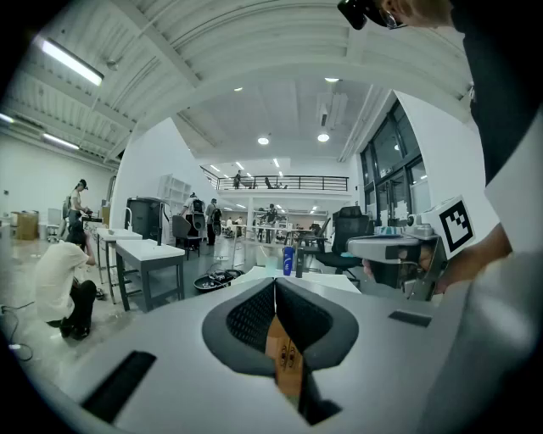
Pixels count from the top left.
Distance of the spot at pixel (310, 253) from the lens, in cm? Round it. 183 centimeters
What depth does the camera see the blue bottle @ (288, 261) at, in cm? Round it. 72 centimeters
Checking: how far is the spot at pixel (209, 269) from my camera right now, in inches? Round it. 70 inches
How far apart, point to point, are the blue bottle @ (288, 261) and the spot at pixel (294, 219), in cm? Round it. 623 centimeters
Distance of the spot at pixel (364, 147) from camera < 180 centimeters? no
